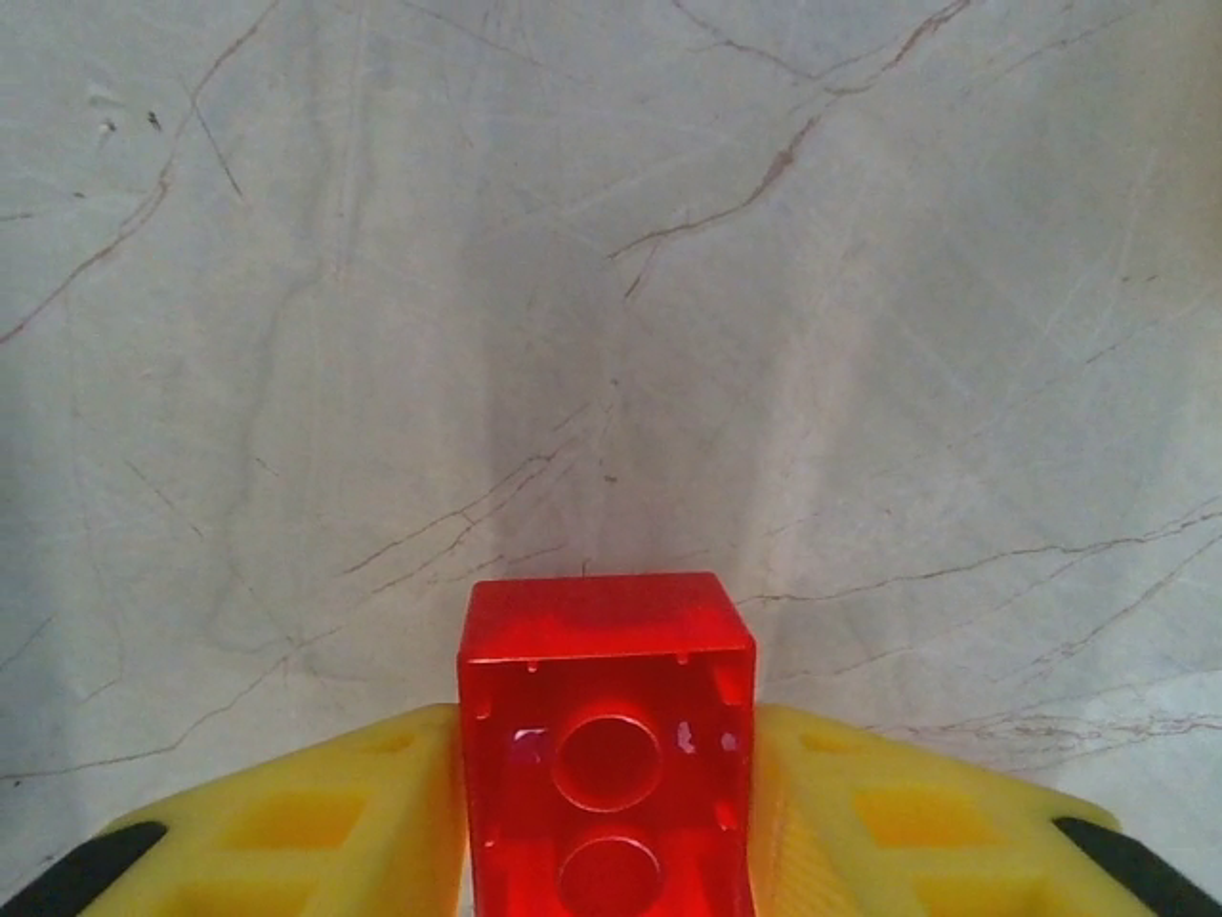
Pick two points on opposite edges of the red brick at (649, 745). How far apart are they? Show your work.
Real size ≈ 3.2 cm
Edges: (464, 745), (751, 745)
Apparent size = 751 - 464 = 287 px
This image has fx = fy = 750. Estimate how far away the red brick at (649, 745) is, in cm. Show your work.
Depth = focal length · real size / apparent size = 750 · 3.2 / 287 = 8.4 cm
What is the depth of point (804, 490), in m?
0.10
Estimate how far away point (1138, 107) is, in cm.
9.3
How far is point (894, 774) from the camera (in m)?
0.07
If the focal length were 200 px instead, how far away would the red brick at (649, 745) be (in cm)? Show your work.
Depth = focal length · real size / apparent size = 200 · 3.2 / 287 = 2.2 cm
